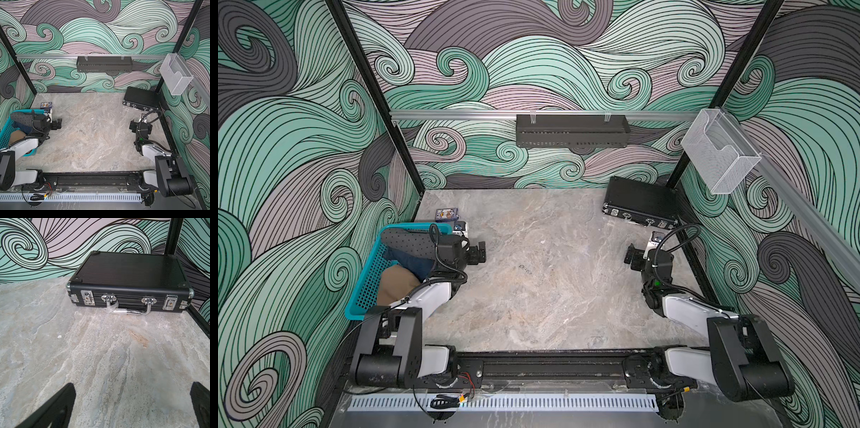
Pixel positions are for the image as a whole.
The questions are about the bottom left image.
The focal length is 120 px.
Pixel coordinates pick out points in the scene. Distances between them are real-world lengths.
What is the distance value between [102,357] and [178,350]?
0.510 ft

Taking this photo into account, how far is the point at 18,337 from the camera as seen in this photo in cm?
28.4

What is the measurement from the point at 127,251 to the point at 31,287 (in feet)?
1.122

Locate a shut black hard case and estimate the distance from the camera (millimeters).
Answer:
[131, 270], 315 millimeters

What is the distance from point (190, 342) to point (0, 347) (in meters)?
0.385

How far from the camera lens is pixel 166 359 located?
0.213 m

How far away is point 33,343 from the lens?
0.271 m

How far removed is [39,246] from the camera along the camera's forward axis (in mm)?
422

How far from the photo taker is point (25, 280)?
0.475 meters

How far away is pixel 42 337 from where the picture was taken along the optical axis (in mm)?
278

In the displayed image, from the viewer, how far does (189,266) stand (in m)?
0.346

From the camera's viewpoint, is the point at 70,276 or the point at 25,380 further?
the point at 70,276

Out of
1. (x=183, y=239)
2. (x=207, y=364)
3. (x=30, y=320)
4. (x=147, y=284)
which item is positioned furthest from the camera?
(x=183, y=239)

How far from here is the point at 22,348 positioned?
267 millimetres

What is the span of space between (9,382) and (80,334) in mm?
127

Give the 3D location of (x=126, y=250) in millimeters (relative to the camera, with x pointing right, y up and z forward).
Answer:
(82, 256, 437)

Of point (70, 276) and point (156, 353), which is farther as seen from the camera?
point (70, 276)

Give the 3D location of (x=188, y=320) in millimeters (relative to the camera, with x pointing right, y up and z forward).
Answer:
(214, 5, 266)
